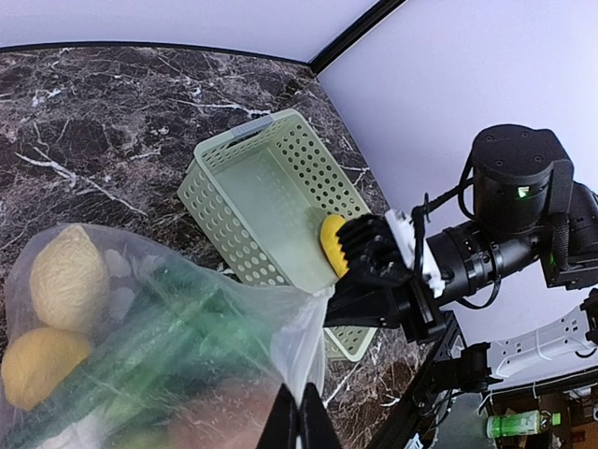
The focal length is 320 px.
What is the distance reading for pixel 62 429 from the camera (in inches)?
6.63

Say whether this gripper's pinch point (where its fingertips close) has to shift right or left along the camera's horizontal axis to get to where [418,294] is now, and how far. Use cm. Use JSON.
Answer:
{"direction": "right", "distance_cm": 8.7}

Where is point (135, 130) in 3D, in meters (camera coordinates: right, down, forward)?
(-0.196, -0.120, 0.360)

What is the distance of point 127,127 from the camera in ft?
1.158

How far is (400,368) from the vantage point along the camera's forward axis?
0.510 meters

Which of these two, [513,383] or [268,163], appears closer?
[268,163]

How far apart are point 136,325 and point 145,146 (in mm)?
221

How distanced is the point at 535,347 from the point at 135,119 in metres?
0.667

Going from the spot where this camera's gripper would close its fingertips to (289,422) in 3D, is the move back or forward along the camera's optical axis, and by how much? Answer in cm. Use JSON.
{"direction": "back", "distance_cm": 2.3}

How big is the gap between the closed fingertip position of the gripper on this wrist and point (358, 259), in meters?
0.085

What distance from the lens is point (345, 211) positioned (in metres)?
0.491

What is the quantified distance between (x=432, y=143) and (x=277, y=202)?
1.384 ft

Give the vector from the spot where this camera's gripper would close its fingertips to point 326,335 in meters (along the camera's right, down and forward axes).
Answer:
(0.036, 0.063, 0.237)

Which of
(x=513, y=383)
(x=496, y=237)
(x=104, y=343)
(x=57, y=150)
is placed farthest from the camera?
(x=513, y=383)

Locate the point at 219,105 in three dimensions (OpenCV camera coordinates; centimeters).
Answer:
(-11.3, -18.9, 47.2)

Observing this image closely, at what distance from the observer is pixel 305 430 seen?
0.067 metres

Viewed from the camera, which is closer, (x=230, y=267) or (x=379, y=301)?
(x=379, y=301)

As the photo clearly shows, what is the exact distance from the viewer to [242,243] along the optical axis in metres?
0.336

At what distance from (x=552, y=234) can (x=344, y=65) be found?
2.324 feet

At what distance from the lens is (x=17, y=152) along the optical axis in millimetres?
249

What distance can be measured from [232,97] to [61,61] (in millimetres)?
280

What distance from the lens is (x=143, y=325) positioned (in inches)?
10.04

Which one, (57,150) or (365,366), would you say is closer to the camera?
(57,150)

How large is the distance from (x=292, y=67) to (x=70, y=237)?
0.598 meters

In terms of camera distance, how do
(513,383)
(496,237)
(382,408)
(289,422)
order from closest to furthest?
(289,422), (496,237), (382,408), (513,383)

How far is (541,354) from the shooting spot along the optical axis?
360 millimetres

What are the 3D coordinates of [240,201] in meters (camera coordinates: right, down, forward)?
(-0.067, -0.032, 0.425)
